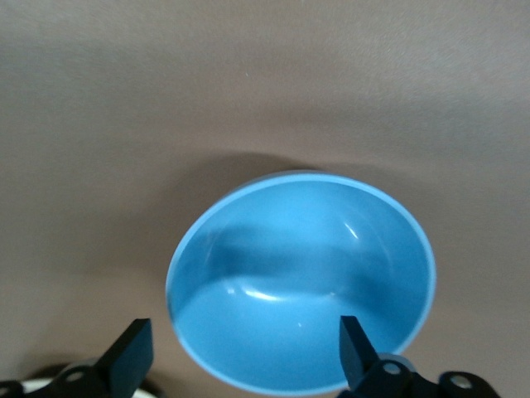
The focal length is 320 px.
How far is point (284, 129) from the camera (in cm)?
18.2
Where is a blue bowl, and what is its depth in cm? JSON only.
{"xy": [299, 250], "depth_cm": 20.2}
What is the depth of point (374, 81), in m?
0.17
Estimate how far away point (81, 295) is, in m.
0.22
